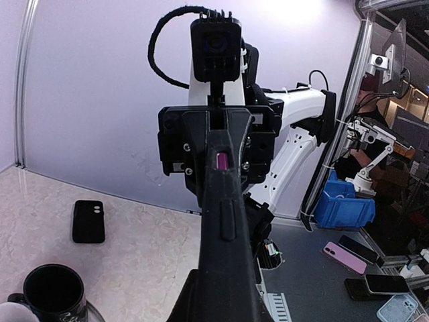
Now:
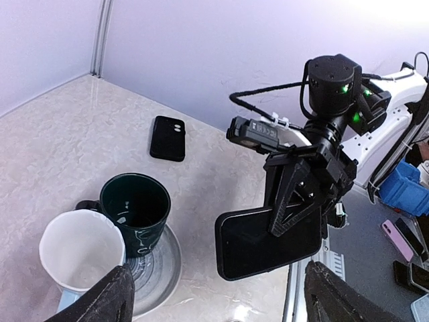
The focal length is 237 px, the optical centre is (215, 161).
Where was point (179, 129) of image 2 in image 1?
[98, 210]
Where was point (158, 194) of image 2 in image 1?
[72, 280]
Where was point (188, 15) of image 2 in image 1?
[90, 96]
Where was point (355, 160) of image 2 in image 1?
[265, 203]
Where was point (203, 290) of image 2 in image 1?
out of view
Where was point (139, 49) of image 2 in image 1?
[53, 136]
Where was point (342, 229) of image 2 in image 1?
[278, 268]
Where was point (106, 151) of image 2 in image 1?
[33, 243]
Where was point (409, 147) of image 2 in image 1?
[331, 167]
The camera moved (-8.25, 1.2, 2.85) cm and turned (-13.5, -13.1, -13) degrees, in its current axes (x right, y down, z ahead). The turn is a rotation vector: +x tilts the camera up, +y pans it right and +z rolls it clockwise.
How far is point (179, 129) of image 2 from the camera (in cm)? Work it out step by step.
In image 1: (98, 210)
Lens distortion: too large to triangulate
Estimated depth ≈ 58.0 cm
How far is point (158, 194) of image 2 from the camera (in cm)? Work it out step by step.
In image 1: (72, 280)
Lens distortion: too large to triangulate
Estimated depth ≈ 30.8 cm
